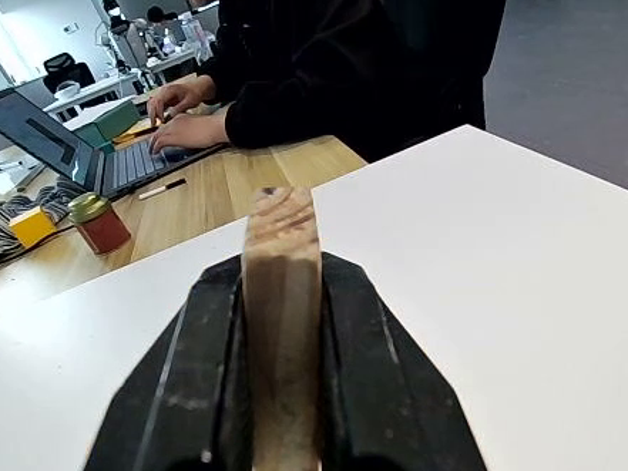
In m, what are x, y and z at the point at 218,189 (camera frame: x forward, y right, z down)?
(0.626, -0.140, -0.067)

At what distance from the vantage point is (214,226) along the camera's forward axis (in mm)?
525

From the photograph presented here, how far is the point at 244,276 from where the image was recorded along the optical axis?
72 millimetres

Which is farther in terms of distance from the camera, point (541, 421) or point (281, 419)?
point (541, 421)

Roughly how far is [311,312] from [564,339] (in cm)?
21.7

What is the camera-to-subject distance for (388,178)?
465mm

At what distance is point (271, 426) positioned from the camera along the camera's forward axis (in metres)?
0.079

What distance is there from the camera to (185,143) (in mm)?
821

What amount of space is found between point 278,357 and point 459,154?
429mm

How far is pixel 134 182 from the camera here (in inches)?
30.39

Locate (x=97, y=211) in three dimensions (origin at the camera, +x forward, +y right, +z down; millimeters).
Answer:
(546, -283, -32)

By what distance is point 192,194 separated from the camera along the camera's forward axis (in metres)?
0.644

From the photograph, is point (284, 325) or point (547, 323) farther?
point (547, 323)

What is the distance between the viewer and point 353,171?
54.3cm

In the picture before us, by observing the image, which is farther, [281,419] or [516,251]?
[516,251]

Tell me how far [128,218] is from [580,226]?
572mm

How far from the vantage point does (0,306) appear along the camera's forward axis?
20.32 inches

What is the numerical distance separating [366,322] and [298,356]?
0.014 m

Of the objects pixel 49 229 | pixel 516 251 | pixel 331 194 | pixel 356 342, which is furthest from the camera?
pixel 49 229

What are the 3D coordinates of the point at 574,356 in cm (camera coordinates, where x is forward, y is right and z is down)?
(22.9, 13.1, 6.1)

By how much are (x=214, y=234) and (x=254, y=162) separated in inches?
9.31

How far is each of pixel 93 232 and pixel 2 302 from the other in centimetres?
14.7

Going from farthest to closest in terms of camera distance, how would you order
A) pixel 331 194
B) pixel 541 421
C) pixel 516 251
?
pixel 331 194, pixel 516 251, pixel 541 421
